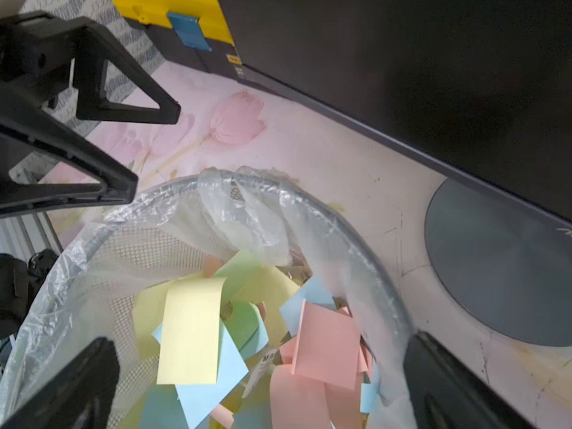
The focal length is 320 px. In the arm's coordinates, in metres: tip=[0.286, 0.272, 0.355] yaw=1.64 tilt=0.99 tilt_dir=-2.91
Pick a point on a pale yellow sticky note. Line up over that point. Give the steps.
Pale yellow sticky note: at (190, 346)
Going straight down, the gripper lands at: (318, 357)
Error right in the image ≈ -0.088 m
Error up in the image ≈ 0.006 m
Image right, in the arm's axes = (cos(yaw), sin(yaw)) = (cos(1.64), sin(1.64)) = (-0.069, 0.998)
Image up, in the arm's axes = (-sin(yaw), cos(yaw)) = (-0.998, -0.069)
Move = error right × image right + error up × image up = -0.088 × (-0.069, 0.998) + 0.006 × (-0.998, -0.069) = (0.000, -0.088) m
Goal = tip + move = (0.286, 0.272) + (0.000, -0.088) = (0.286, 0.184) m
Length of the move = √(0.000² + (-0.088)²) = 0.088 m
Already lined up (within 0.02 m)? 0.088 ≥ 0.02, so no
